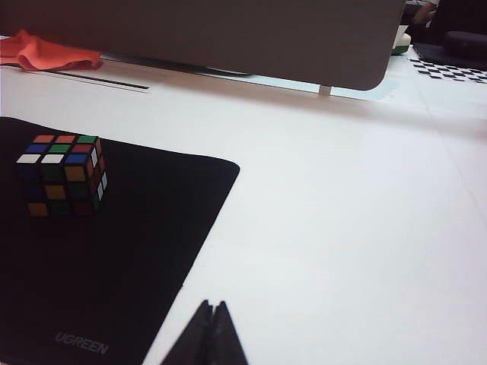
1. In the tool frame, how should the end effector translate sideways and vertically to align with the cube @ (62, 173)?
15.4 cm to the left, 6.9 cm down
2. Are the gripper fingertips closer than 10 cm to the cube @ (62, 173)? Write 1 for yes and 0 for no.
0
